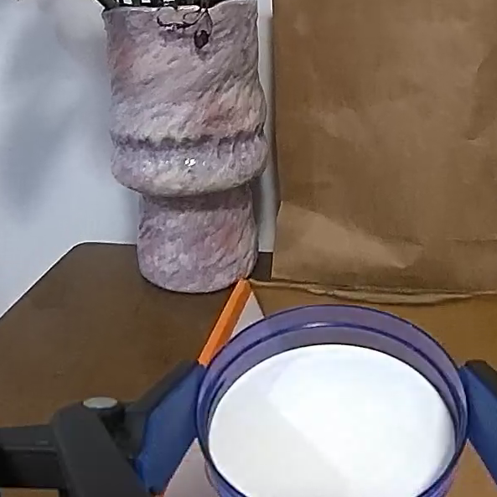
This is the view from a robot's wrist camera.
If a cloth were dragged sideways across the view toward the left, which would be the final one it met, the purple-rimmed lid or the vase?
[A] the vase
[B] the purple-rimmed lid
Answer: A
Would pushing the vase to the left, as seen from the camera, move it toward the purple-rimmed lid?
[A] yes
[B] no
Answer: B
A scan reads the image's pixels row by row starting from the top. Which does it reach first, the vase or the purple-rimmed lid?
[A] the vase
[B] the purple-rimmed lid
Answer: A
